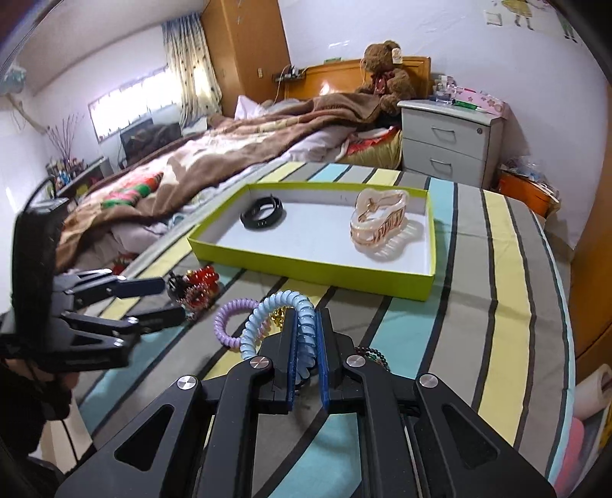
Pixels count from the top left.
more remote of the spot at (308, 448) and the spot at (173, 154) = spot at (173, 154)
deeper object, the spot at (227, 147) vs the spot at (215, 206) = spot at (227, 147)
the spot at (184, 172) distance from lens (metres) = 0.825
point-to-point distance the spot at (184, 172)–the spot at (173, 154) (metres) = 0.401
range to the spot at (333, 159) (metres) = 0.803
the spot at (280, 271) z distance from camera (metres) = 0.235
